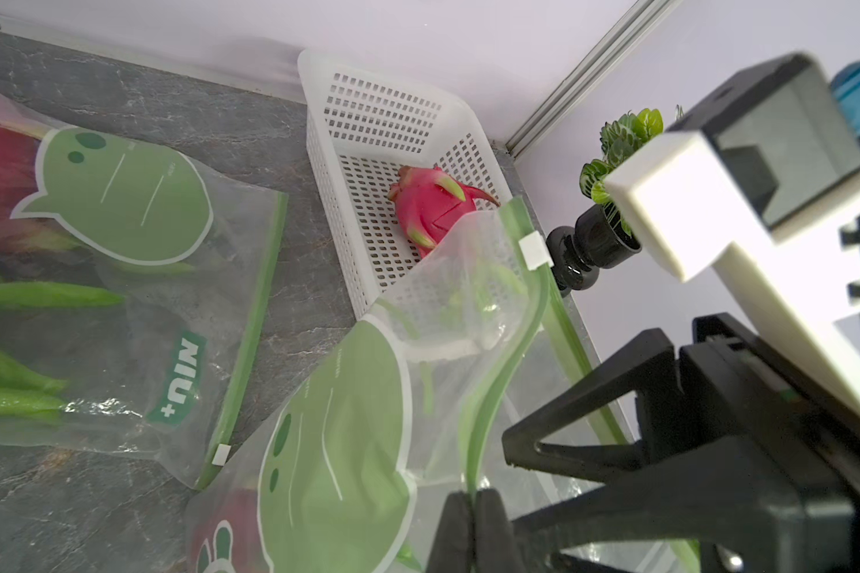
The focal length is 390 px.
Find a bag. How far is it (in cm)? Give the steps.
Position in the image: (90, 258)
Edges: (34, 444), (95, 131)
Size in pixels = sqrt((95 - 34)^2 + (444 - 131)^2) = 319 px
Real size: about 19.9 cm
Distance = focal length * real size / size in pixels = 390 * 19.9 / 319 = 24.3 cm
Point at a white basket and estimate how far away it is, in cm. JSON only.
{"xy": [383, 121], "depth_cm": 53.7}
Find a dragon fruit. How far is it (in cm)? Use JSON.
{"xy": [432, 201], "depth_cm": 46.9}
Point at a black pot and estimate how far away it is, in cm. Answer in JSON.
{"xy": [593, 246], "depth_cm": 56.2}
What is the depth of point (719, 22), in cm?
60.4
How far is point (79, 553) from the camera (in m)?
0.25
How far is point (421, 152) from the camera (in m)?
0.61
